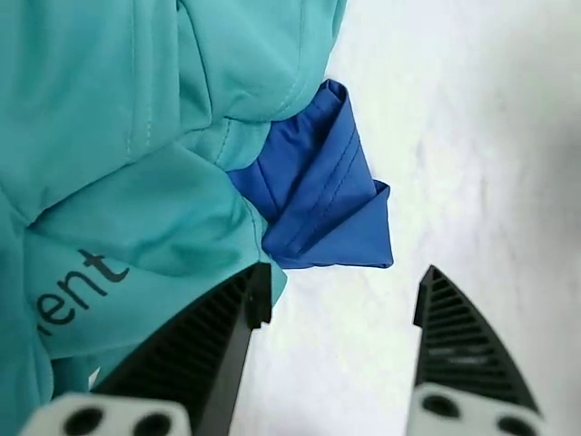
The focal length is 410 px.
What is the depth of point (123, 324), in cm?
14.3
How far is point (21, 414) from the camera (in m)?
0.132
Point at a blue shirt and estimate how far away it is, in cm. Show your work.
Pixel: (323, 204)
Edge pixels: (261, 214), (368, 168)
Size in the image = sqrt((368 - 261)^2 + (214 - 168)^2) = 116 px
True size ≈ 5.5 cm
Distance = focal length * true size / size in the image = 410 * 5.5 / 116 = 19.4 cm
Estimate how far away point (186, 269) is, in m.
0.154
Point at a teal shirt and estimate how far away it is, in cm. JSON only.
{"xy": [128, 135], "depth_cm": 13.1}
